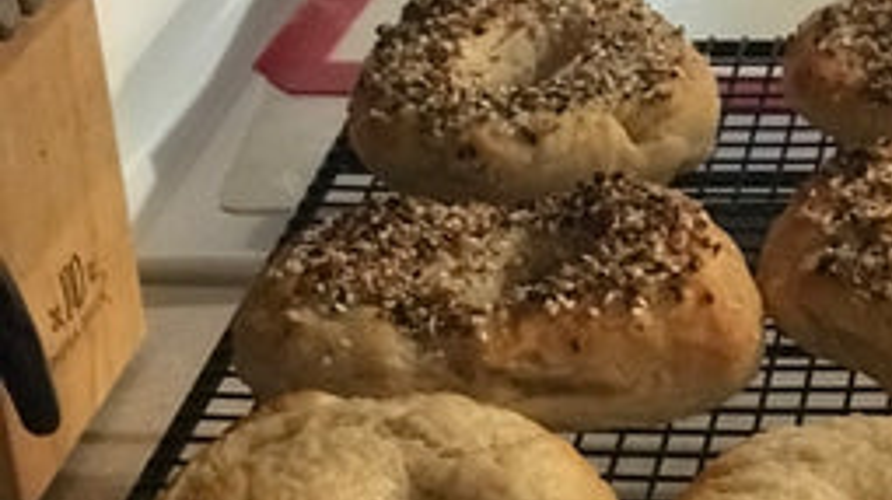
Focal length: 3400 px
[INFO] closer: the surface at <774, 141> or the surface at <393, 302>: The surface at <393, 302>.
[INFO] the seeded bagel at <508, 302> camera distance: 779 millimeters.
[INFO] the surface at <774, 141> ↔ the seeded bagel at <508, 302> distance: 167 millimeters.
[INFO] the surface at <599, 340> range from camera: 768 millimeters.
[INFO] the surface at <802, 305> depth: 795 millimeters.
